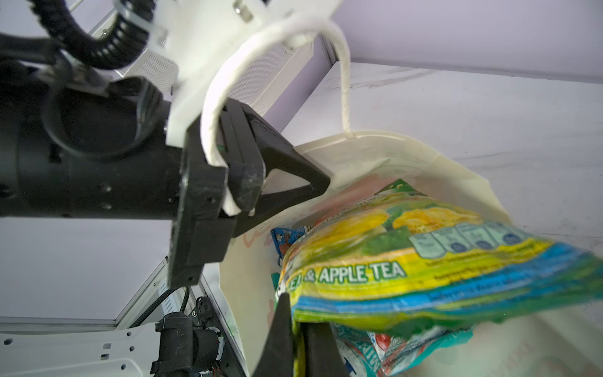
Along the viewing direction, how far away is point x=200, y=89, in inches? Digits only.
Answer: 3.2
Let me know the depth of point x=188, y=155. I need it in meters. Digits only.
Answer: 0.074
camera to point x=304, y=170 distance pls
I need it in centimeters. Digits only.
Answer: 13.9
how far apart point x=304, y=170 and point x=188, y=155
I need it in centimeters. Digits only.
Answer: 7.8
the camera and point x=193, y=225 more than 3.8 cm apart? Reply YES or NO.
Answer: YES
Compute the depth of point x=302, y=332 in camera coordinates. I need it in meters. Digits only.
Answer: 0.071
